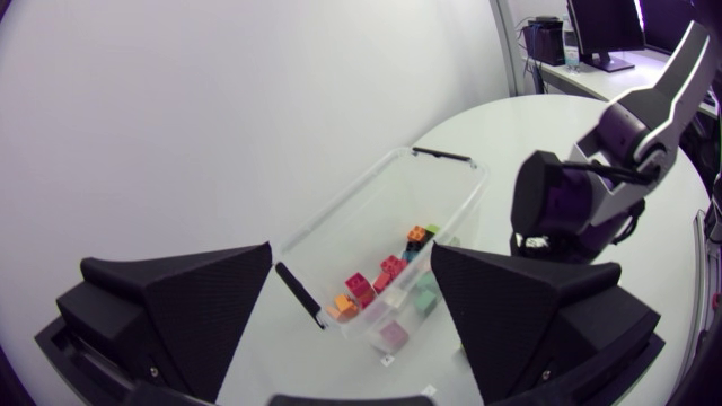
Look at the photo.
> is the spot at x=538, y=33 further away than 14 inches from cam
yep
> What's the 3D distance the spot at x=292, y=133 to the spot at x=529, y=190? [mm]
513 millimeters
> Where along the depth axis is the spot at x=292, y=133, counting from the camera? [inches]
22.7 inches
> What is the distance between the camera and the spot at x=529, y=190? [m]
0.158 meters
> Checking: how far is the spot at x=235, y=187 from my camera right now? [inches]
20.5 inches
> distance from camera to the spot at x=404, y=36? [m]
0.705 meters
